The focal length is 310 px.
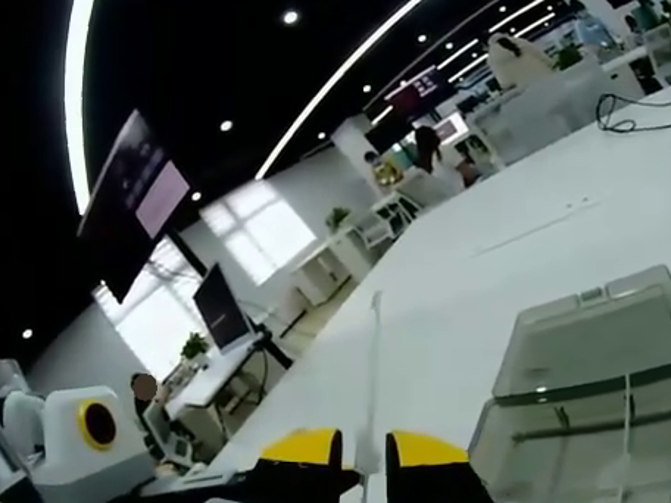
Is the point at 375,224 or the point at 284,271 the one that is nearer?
the point at 375,224

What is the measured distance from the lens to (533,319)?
248 millimetres

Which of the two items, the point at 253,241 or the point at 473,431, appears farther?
the point at 253,241

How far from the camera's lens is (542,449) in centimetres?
15.2

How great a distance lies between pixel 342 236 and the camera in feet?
13.025

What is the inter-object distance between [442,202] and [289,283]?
11.672ft

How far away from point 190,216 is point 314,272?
2.335 metres

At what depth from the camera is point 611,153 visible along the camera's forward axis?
0.436 metres

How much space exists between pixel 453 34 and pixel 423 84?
134.66 inches

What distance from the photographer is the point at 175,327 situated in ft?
13.396

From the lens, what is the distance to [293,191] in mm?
5576

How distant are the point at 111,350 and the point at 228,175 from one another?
11.131 feet

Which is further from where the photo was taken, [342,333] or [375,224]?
[375,224]

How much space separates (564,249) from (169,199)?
35.00 inches

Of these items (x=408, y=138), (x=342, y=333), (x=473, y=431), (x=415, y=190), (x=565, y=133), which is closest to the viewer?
(x=473, y=431)

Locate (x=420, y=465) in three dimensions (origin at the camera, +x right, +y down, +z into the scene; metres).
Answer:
(0.024, 0.063, 0.073)

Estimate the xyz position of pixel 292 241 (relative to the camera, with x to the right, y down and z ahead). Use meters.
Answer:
(-0.770, -0.177, 5.487)

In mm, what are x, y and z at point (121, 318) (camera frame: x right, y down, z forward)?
(-3200, 858, 3741)

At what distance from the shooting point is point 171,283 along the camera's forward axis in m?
4.319

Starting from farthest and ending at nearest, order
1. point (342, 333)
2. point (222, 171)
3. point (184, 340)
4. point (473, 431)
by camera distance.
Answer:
point (222, 171) → point (184, 340) → point (342, 333) → point (473, 431)

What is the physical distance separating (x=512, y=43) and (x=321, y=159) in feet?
15.001

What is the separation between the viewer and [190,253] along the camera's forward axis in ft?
3.159

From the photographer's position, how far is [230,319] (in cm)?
87.9
